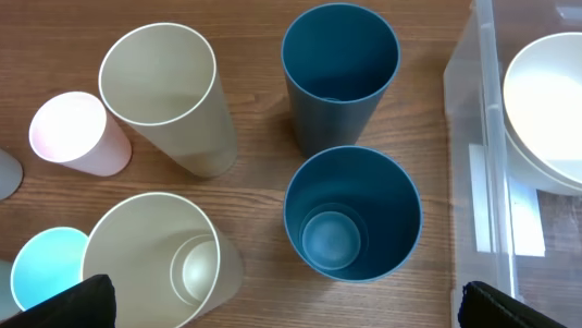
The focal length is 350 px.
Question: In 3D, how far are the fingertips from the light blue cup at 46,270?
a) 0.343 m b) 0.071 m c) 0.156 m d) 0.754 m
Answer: a) 0.343 m

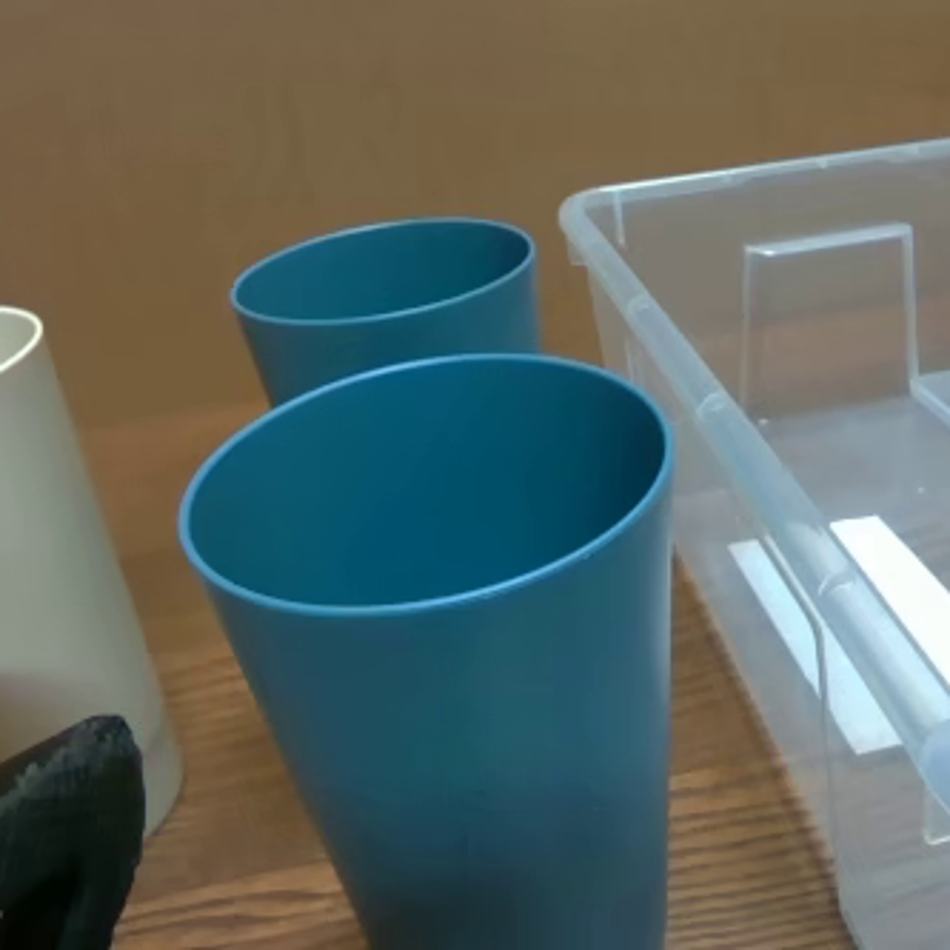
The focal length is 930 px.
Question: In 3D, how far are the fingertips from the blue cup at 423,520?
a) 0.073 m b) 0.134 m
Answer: b) 0.134 m

